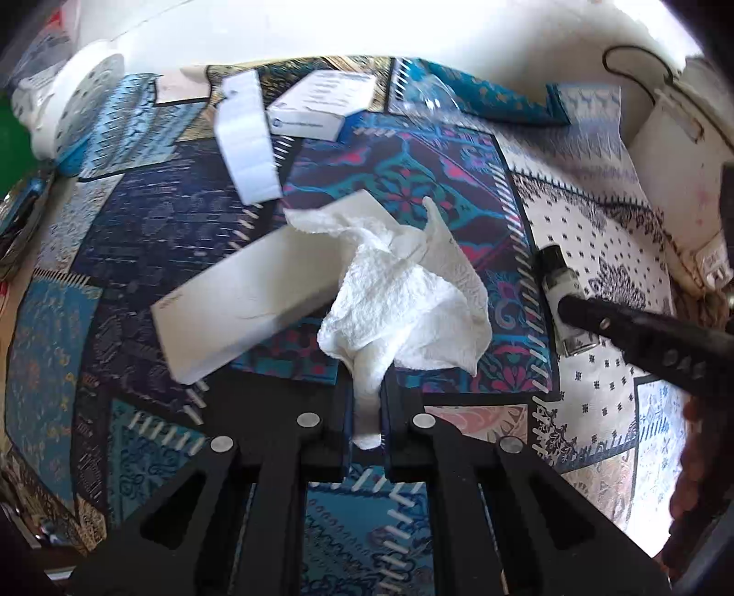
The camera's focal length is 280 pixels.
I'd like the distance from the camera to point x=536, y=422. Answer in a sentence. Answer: Point x=536, y=422 sits about 127 mm away.
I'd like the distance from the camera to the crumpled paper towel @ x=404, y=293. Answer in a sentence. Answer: The crumpled paper towel @ x=404, y=293 sits about 108 mm away.
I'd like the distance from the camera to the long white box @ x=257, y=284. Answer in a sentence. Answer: The long white box @ x=257, y=284 sits about 135 mm away.
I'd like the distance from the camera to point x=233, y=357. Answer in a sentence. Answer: Point x=233, y=357 sits about 130 mm away.
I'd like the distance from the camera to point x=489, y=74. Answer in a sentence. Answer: Point x=489, y=74 sits about 233 mm away.
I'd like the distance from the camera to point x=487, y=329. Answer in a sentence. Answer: Point x=487, y=329 sits about 133 mm away.
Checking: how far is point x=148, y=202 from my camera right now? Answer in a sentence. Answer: That's 179 mm.
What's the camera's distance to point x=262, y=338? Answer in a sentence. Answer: It's roughly 135 mm from the lens.
